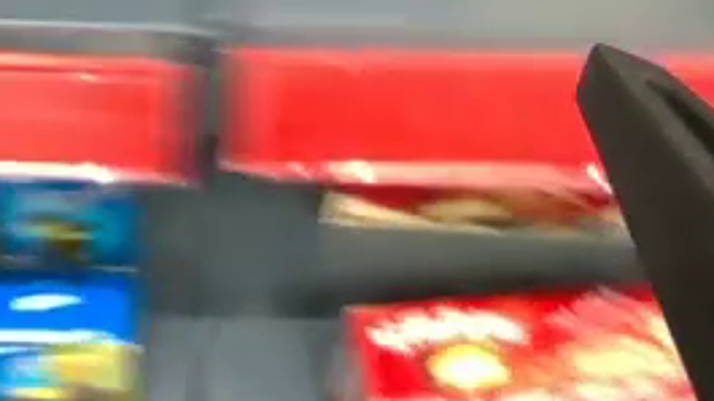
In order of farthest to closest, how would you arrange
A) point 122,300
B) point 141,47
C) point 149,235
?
point 149,235 → point 122,300 → point 141,47

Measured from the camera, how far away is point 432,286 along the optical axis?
62.6 centimetres

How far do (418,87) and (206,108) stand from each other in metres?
0.057

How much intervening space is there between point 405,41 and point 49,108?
97 millimetres

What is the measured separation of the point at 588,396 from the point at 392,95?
330 millimetres

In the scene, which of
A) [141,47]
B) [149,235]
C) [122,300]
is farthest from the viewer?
[149,235]

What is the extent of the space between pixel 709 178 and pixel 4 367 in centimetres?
43.9

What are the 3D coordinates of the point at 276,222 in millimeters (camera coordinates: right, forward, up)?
(-59, 631, -15)

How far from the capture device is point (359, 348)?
0.494m

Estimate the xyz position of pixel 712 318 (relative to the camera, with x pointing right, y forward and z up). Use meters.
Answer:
(0.037, 0.105, -0.012)

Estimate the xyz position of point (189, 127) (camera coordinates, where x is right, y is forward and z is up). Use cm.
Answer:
(-4.6, 23.9, 2.0)

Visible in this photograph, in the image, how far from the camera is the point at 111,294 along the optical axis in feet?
1.518

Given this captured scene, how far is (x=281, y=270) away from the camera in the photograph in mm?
613

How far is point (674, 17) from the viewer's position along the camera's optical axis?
0.826ft

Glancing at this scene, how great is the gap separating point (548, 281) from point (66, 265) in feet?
1.068

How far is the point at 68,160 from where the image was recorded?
0.780 ft

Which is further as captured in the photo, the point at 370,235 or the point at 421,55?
the point at 370,235

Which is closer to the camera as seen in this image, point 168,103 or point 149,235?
point 168,103

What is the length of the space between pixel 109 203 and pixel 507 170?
324 millimetres

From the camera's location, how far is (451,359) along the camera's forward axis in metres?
0.496

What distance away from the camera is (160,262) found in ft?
1.974

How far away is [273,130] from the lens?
0.238 meters

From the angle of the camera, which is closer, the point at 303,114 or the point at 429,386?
the point at 303,114
